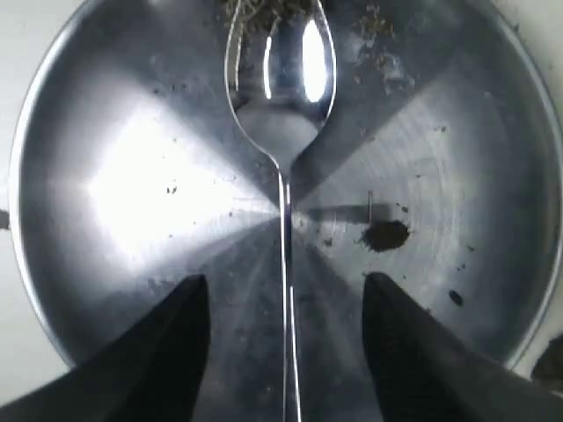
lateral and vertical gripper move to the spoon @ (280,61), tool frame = 0.2 cm to the left, 6.2 cm up
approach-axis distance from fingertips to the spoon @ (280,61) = 4.9 cm
